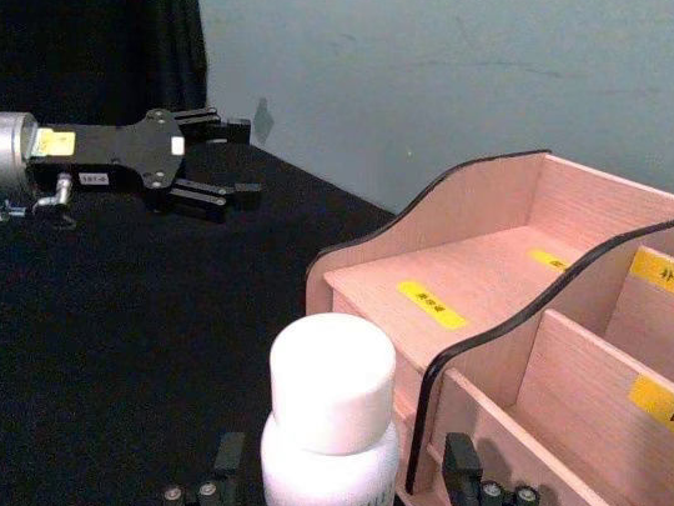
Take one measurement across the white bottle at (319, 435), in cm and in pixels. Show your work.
Physical size ≈ 4.1 cm
Edges: (263, 437), (396, 433)
Size in pixels = √((396 − 263)² + (437 − 433)²) = 133 px
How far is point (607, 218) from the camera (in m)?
0.308
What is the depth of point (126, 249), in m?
0.504
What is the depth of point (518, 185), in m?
0.342
